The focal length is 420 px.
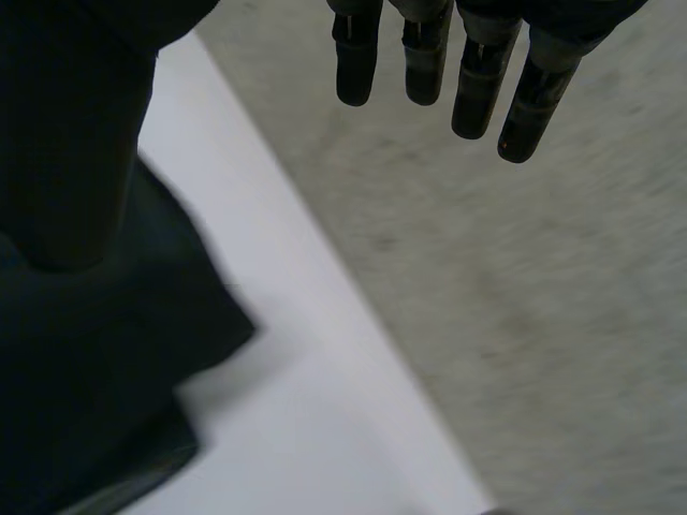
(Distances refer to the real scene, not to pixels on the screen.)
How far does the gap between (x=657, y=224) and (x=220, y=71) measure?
63.8 cm

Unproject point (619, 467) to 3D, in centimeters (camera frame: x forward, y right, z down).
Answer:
(50.5, 33.8, 25.7)

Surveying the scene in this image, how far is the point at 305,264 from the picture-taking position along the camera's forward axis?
1.679 ft

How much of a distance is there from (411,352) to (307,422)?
0.281 meters

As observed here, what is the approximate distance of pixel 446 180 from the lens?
1.834 feet

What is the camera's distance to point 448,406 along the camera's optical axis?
0.576m

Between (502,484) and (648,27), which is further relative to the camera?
(502,484)

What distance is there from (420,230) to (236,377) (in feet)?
1.146

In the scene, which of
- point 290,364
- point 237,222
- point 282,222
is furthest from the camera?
point 282,222

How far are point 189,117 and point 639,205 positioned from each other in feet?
1.724

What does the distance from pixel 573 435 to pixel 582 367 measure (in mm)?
87

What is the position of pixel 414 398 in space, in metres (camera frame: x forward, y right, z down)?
(0.556, 0.099, 0.191)

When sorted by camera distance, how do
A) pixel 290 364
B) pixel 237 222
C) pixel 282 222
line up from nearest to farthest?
1. pixel 290 364
2. pixel 237 222
3. pixel 282 222

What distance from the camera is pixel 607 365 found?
0.503 metres

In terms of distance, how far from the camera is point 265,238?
46.4cm

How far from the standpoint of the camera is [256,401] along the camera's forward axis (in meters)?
0.304

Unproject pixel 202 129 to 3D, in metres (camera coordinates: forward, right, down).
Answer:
(0.491, -0.160, -0.145)

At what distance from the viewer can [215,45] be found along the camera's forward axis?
0.676 meters

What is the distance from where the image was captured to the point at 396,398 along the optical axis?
507mm

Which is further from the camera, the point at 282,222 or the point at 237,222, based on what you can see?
the point at 282,222

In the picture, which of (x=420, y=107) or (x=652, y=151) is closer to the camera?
(x=652, y=151)

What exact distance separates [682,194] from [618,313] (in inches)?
5.87

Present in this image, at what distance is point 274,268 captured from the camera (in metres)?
0.441
